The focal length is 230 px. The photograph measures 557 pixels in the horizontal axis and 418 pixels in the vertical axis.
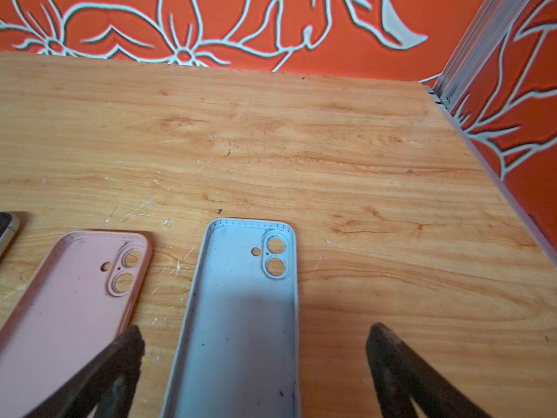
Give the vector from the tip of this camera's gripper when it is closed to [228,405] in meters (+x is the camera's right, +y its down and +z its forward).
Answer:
(-0.018, 0.055, 0.036)

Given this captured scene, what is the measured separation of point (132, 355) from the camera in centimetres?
8.3

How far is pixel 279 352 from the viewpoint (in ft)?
0.490

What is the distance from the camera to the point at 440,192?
0.846 ft

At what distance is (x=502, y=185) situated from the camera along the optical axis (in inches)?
12.16

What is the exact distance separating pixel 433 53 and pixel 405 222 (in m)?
0.333

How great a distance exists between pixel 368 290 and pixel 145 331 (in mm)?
160

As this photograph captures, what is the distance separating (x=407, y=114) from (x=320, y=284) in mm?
279

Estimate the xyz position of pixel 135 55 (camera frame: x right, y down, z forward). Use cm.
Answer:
(-25.6, -25.7, 38.7)

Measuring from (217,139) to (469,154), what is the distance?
300mm

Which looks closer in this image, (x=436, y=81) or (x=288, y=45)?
(x=288, y=45)

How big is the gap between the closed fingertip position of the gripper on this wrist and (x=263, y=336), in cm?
6.5

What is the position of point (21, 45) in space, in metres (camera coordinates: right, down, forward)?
(-0.463, -0.276, 0.369)

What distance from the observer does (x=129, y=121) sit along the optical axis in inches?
10.76

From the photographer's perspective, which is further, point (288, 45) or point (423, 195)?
point (288, 45)

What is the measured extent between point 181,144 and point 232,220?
12.4 centimetres

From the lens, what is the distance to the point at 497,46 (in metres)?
0.367

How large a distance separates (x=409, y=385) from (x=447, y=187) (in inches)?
9.48

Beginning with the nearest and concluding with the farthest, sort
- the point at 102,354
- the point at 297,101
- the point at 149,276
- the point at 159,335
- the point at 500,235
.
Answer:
the point at 102,354, the point at 159,335, the point at 149,276, the point at 500,235, the point at 297,101

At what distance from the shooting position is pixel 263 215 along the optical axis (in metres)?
0.214

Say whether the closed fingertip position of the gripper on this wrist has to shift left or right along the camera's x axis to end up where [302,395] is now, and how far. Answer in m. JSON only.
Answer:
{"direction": "right", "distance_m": 0.024}

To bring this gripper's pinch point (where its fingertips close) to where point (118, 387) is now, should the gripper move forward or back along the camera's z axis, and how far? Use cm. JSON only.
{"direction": "back", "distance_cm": 1.9}

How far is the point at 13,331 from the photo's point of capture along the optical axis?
13.6 centimetres

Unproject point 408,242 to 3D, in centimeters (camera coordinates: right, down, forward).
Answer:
(11.1, 2.7, 21.6)

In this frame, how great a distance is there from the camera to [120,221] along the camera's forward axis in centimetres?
19.3

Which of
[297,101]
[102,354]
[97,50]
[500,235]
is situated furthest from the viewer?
[97,50]

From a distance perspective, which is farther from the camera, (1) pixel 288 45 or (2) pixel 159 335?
(1) pixel 288 45
